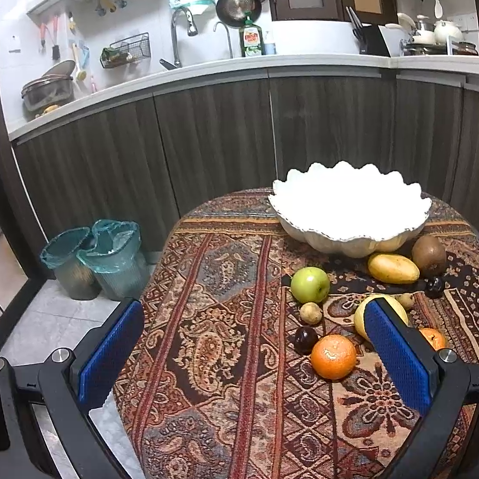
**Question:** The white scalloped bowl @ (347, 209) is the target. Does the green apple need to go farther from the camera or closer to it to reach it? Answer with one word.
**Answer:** farther

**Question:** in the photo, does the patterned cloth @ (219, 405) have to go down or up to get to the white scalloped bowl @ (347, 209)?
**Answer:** up

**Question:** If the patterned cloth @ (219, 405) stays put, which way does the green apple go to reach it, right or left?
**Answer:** left

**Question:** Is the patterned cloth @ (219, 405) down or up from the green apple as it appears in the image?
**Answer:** down

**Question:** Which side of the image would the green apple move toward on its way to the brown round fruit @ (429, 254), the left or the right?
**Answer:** right

